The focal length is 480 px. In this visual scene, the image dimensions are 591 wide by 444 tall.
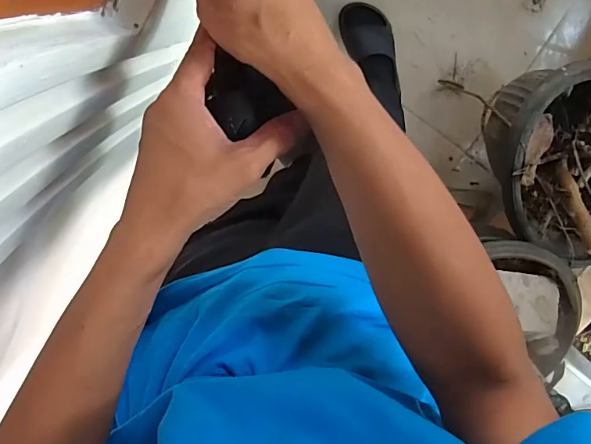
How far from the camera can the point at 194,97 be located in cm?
27.4

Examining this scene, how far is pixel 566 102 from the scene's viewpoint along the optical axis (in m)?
0.71

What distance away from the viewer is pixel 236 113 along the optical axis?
0.940ft

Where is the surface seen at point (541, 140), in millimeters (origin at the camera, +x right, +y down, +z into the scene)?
(412, -147, 723)

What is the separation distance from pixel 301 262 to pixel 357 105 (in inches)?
8.02

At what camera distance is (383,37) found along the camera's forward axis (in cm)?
100.4

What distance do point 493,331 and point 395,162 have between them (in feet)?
0.40

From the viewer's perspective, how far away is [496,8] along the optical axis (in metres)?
0.99

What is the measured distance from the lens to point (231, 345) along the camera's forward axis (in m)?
0.36

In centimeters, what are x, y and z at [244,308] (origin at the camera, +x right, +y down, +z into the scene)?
(-4.1, 7.0, 38.4)

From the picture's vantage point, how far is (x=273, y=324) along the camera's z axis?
1.224 feet

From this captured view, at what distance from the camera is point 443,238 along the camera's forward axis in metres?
0.28

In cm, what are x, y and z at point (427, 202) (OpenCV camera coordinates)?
(7.7, -1.3, 27.4)

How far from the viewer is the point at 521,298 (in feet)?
2.39
